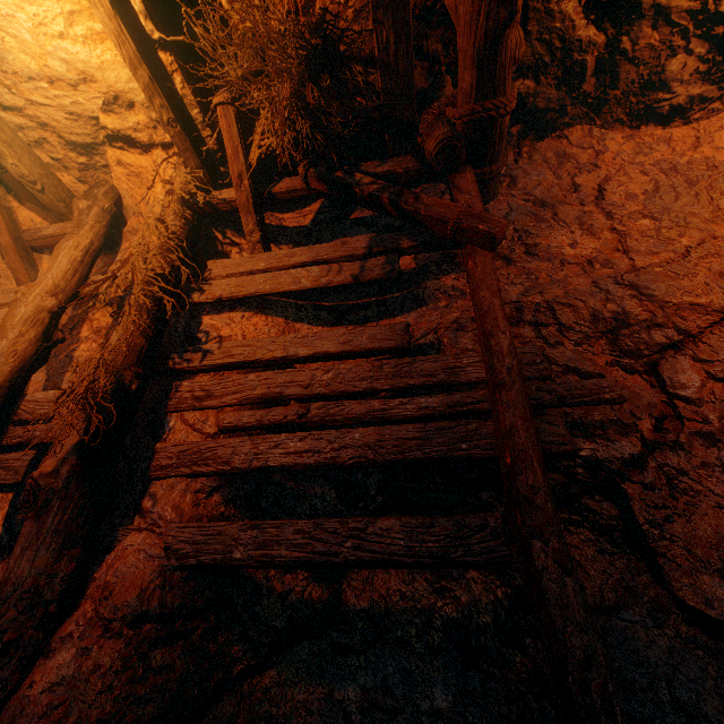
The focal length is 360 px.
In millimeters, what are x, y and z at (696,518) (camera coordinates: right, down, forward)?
(1821, 853, 1972)

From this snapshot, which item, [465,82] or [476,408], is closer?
[476,408]

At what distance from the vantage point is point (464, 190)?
287cm

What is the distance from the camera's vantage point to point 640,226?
307 cm

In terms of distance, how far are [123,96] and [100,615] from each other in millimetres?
4113

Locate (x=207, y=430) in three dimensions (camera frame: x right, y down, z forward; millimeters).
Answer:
(-1088, 482, 2551)

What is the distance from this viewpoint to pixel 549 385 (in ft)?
7.34

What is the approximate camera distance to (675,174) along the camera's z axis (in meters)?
3.30

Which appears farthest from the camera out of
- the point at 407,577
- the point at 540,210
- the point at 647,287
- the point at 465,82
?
the point at 540,210

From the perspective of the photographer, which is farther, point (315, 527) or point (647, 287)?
point (647, 287)

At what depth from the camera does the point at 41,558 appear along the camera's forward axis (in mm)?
1927

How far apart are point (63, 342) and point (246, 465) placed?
7.65ft

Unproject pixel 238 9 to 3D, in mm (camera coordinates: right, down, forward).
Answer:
(-930, -2645, 2717)

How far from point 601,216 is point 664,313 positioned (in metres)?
1.15

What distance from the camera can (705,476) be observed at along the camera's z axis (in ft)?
6.82

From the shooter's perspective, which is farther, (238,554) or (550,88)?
(550,88)

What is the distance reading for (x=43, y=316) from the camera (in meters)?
3.11

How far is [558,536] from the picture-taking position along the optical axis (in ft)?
5.27

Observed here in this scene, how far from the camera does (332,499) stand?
8.19 ft

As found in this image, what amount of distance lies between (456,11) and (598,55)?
1641mm

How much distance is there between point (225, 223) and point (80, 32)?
1.69 meters

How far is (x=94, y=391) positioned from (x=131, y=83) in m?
2.86

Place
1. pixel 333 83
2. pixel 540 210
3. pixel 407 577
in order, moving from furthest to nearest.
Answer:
pixel 540 210 → pixel 333 83 → pixel 407 577
